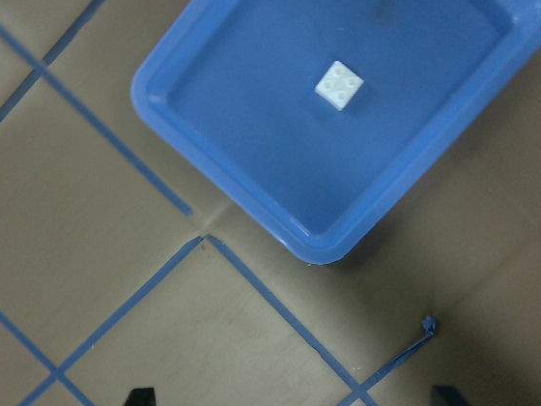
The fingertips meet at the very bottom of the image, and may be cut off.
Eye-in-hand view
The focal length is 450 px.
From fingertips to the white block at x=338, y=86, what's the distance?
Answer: The fingertips are 33.7 cm from the white block at x=338, y=86.
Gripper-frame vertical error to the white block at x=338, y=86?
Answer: The gripper's vertical error to the white block at x=338, y=86, expressed in its own frame, is 16.7 cm up.
